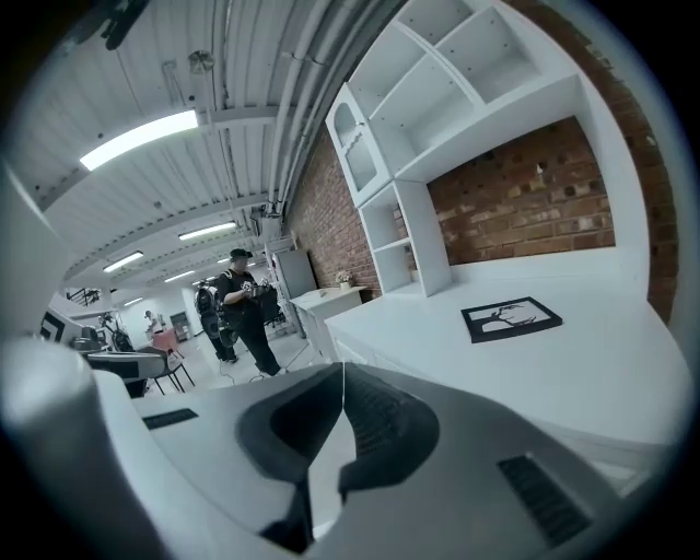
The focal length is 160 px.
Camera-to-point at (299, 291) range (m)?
2.7 meters
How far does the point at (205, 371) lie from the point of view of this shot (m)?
2.0 meters
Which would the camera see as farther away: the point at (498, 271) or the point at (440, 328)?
the point at (498, 271)
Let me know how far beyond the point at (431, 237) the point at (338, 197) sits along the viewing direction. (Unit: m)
0.9 meters
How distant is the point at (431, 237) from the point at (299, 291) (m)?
2.3 meters
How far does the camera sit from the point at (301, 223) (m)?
2.8 meters
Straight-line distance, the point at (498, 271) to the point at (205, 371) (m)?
3.6 meters
